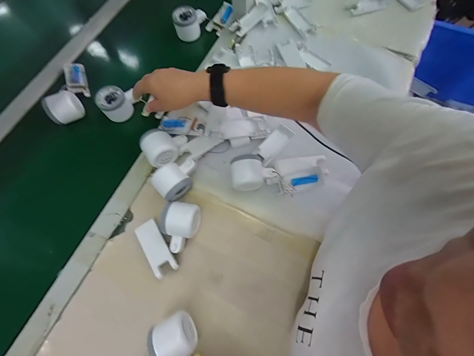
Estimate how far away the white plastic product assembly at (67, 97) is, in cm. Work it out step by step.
Endpoints: (65, 64), (65, 124)
Actual size ≈ 13.2 cm
Size in the image = 124 - 64 = 60 px
Focal length ≈ 240 px
Distance = focal length · actual size / size in the image = 240 · 13.2 / 60 = 52.8 cm
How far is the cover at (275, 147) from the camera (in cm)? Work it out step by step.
Endpoints: (293, 132), (263, 164)
Actual size ≈ 9.1 cm
Size in the image = √((293 - 263)² + (164 - 132)²) = 44 px
Distance = focal length · actual size / size in the image = 240 · 9.1 / 44 = 49.6 cm
